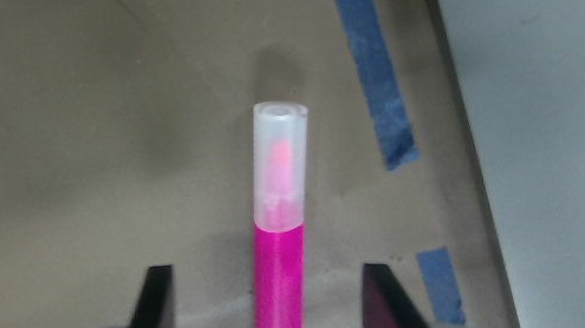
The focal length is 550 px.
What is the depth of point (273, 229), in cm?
16.5
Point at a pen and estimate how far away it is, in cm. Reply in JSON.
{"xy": [280, 123], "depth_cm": 15.7}
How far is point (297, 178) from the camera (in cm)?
16.2
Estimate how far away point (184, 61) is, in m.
0.162
